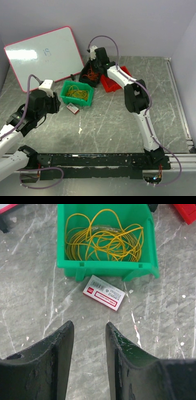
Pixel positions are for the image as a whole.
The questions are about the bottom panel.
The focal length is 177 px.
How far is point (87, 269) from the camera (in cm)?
28.0
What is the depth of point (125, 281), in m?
0.342
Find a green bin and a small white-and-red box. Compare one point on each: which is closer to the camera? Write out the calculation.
Green bin: pixel (107, 269), depth: about 28.3 cm
Small white-and-red box: pixel (103, 292), depth: about 31.5 cm
Depths: 28.3 < 31.5
Closer: green bin
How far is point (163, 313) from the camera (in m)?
0.344
